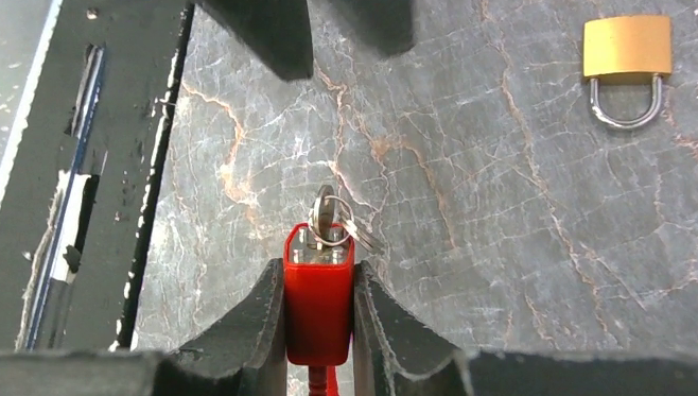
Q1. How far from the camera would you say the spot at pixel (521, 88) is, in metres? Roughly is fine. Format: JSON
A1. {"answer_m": 0.24}

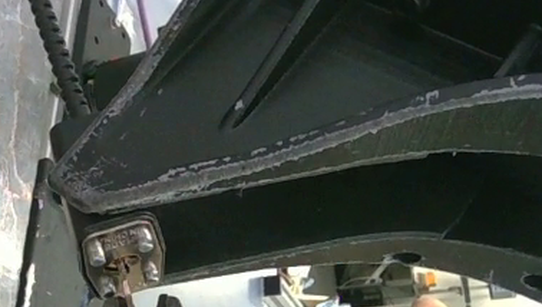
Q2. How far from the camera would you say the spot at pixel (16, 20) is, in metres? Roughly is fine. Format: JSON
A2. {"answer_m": 0.40}

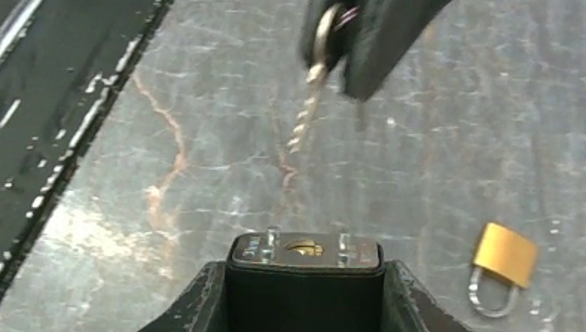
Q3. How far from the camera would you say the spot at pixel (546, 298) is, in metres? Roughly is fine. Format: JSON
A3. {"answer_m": 0.40}

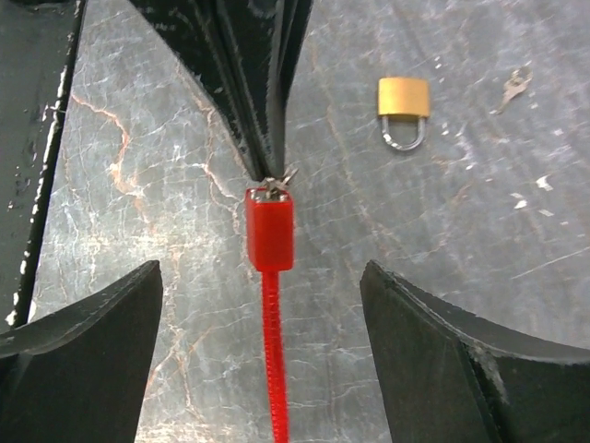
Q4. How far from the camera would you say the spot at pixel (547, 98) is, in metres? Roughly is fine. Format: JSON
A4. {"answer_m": 0.32}

